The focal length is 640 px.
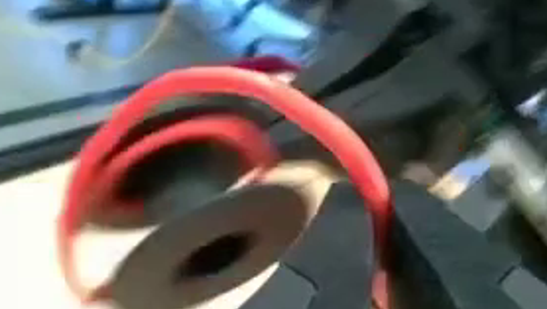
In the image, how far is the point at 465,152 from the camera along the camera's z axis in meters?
0.221

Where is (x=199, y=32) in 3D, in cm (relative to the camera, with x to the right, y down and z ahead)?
(-38.6, -65.2, 336.9)

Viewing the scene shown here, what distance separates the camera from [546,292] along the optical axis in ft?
0.216

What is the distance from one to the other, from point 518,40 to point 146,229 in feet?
0.458

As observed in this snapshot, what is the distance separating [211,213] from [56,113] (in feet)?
7.245

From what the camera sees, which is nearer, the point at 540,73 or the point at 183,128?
the point at 183,128

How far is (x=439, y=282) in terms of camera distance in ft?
0.227

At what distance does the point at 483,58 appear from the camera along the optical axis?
0.220 meters

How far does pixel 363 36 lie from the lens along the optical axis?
0.734 feet

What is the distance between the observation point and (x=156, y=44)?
120.16 inches

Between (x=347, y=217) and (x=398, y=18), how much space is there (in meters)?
0.148

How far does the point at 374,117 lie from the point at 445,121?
2.5 cm

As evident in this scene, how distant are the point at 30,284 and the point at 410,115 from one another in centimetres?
34.8

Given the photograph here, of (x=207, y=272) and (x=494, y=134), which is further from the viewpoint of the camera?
(x=494, y=134)

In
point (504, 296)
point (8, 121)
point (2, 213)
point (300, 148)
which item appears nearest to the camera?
point (504, 296)

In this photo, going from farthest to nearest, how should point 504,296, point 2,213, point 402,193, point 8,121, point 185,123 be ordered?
1. point 8,121
2. point 2,213
3. point 185,123
4. point 402,193
5. point 504,296

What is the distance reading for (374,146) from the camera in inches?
9.04

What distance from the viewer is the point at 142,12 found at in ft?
10.969

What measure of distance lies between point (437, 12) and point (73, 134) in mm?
453

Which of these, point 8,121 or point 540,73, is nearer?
point 540,73

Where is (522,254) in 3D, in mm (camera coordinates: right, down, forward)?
(91, 36, 230)

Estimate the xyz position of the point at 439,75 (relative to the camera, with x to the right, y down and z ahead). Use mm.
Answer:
(55, -26, 208)

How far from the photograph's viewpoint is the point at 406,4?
0.724ft
